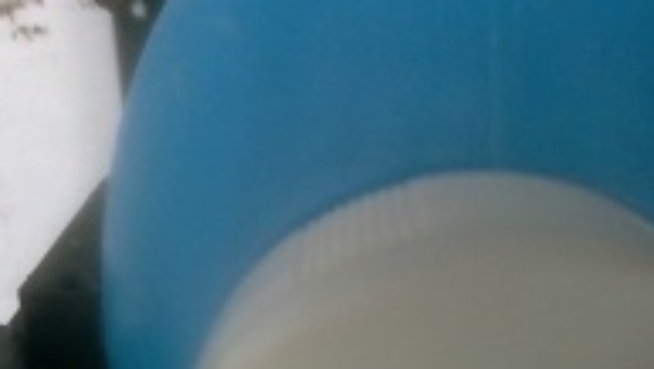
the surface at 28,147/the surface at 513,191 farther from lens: the surface at 28,147
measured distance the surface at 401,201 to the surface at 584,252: 0.018 m
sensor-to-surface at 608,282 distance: 0.062 m
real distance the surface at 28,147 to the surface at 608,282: 0.275 m
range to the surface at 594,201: 0.073 m
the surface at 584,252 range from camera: 0.064 m
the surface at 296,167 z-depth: 0.081 m
